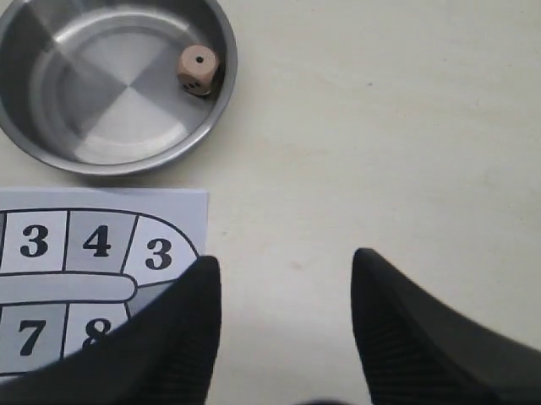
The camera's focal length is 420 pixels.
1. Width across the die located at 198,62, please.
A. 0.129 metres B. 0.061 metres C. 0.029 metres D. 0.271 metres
C
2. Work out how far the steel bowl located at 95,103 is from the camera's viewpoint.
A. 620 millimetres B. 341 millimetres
B
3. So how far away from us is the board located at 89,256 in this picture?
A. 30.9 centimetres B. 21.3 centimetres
A
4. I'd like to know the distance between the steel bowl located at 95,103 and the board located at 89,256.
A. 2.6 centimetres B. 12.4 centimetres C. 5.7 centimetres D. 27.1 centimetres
B
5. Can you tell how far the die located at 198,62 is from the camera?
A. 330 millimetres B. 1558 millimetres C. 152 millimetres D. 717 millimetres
A
